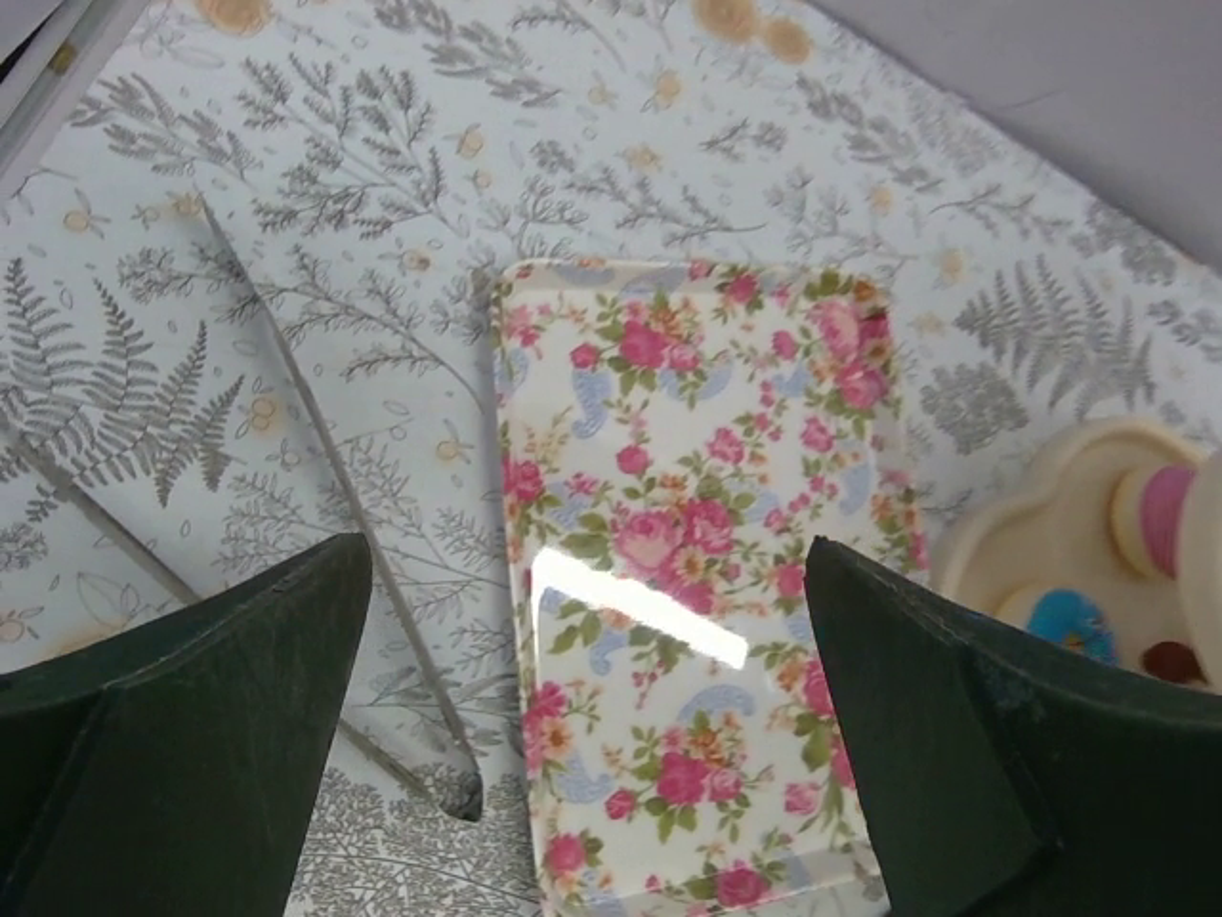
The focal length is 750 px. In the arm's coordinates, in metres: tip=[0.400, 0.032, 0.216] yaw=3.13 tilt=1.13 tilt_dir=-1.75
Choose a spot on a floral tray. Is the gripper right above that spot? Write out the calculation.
Floral tray: at (690, 438)
Going straight down, the gripper lands at: (452, 597)
Error right in the image ≈ 0.110 m
Error up in the image ≈ 0.077 m
Image right, in the arm's axes = (cos(yaw), sin(yaw)) = (cos(3.13), sin(3.13)) = (-1.000, 0.012)
Image up, in the arm's axes = (-sin(yaw), cos(yaw)) = (-0.012, -1.000)
Move = error right · image right + error up · image up = 0.110 · (-1.000, 0.012) + 0.077 · (-0.012, -1.000) = (-0.111, -0.076) m
New position = tip + move = (0.400, 0.032) + (-0.111, -0.076) = (0.289, -0.044) m
Distance to move = √((-0.111)² + (-0.076)²) = 0.135 m
Lined up (within 0.02 m)? 0.135 ≥ 0.02, so no
